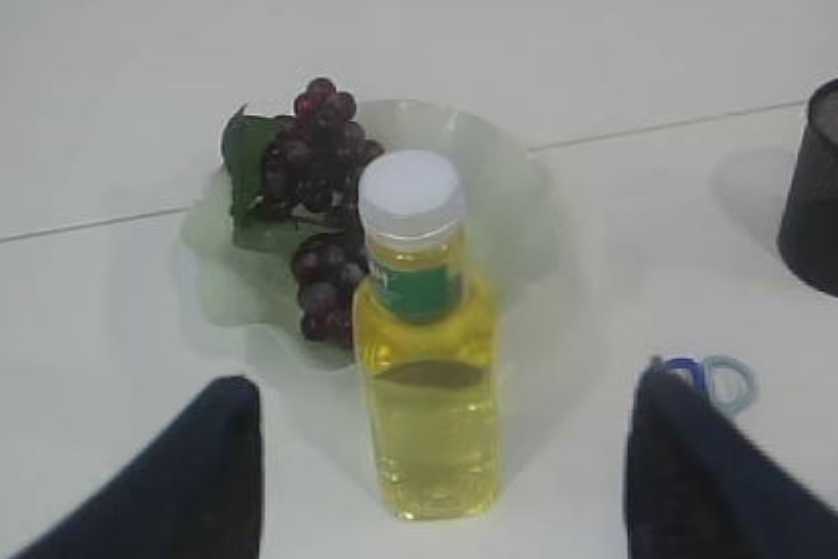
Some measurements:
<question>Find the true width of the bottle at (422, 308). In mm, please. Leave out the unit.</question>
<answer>58</answer>
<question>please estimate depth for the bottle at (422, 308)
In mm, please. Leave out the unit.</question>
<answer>397</answer>
